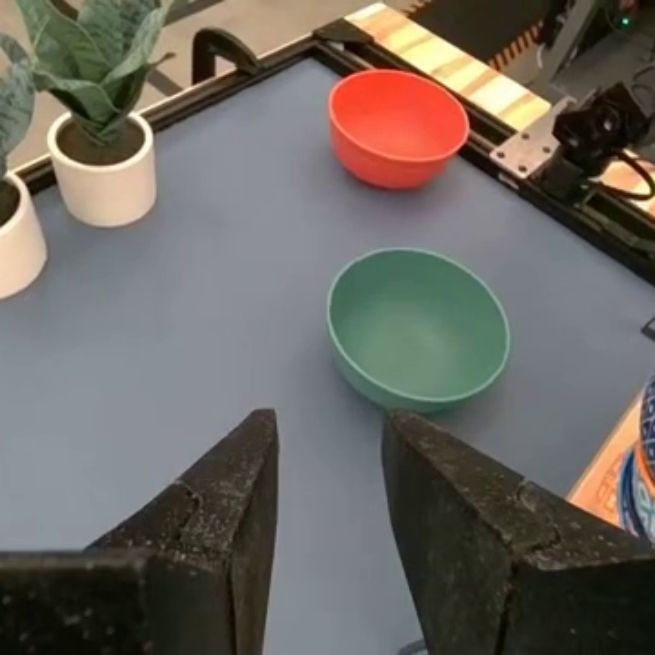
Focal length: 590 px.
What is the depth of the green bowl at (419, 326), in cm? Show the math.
Real size ~ 14.8 cm
Opposite edges: (330, 331), (508, 331)
Size in the image = 508 - 330 = 178 px
Distance = focal length * real size / size in the image = 590 * 14.8 / 178 = 49.1 cm
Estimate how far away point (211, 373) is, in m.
0.506
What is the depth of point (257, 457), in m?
0.083
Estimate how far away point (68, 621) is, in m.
0.036
